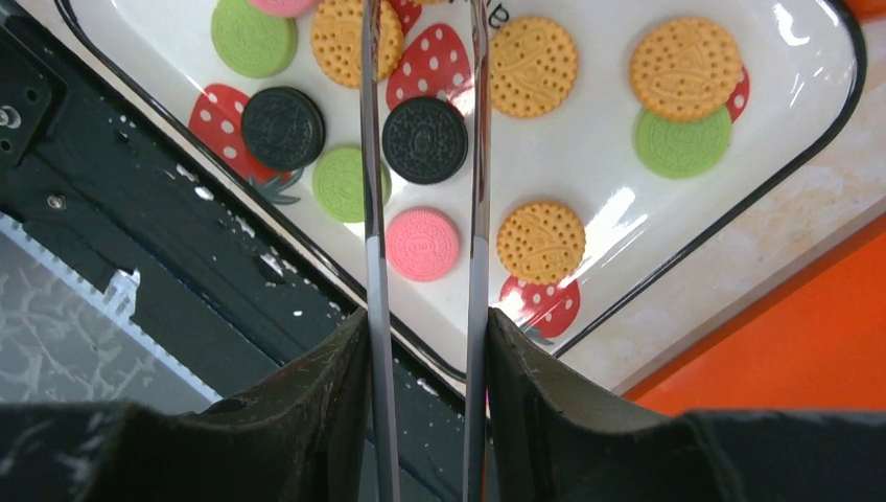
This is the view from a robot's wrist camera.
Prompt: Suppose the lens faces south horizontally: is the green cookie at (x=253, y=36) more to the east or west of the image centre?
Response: east

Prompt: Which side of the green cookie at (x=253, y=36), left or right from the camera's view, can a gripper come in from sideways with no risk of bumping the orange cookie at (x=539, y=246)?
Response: left

